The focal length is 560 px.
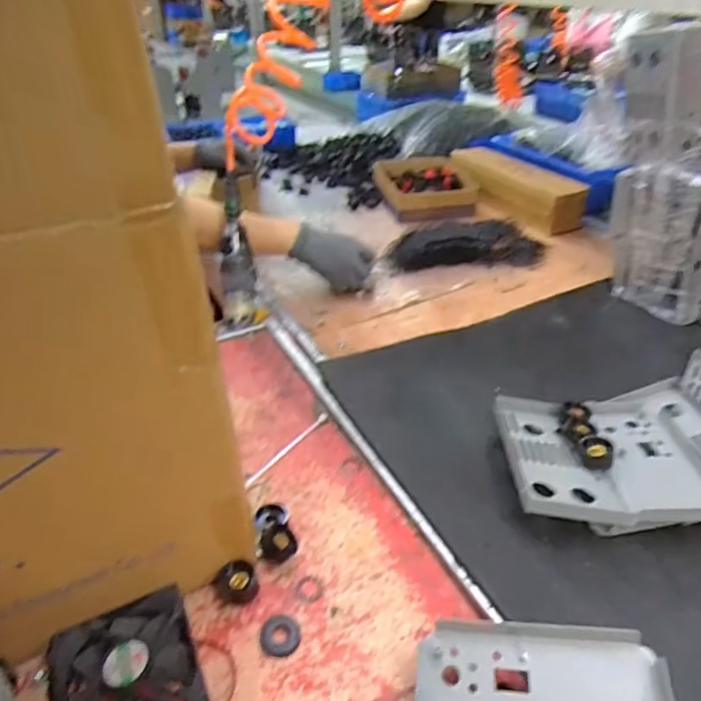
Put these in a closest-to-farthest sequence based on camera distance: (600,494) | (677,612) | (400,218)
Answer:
1. (677,612)
2. (600,494)
3. (400,218)

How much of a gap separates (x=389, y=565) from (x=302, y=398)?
0.24 metres

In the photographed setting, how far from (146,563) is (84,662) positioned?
8.1 cm

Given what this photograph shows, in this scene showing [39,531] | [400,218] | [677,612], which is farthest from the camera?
[400,218]

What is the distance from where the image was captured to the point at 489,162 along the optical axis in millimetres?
1152

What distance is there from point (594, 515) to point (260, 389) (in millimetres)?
390

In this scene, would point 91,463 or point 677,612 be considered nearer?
point 91,463

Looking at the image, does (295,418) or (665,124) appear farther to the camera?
(665,124)

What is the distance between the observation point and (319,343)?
744mm

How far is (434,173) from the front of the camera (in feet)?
4.00

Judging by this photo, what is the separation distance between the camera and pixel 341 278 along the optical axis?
85.2 cm

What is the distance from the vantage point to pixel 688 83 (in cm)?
66.5

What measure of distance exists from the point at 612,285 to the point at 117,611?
2.501 feet

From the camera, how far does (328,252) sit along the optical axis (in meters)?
0.85

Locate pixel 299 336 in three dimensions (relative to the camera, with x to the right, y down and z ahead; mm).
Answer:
(-68, -18, 758)

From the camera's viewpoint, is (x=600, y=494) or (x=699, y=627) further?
(x=600, y=494)

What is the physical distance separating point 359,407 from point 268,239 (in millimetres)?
369

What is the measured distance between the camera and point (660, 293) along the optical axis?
2.550 ft

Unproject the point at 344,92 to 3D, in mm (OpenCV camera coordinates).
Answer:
(-22, -1029, 2248)

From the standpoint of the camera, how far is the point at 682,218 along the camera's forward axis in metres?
0.72

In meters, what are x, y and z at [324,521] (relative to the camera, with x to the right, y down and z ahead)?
(-0.024, 0.158, 0.523)

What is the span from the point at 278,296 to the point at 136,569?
0.49 metres

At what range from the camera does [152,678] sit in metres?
0.40
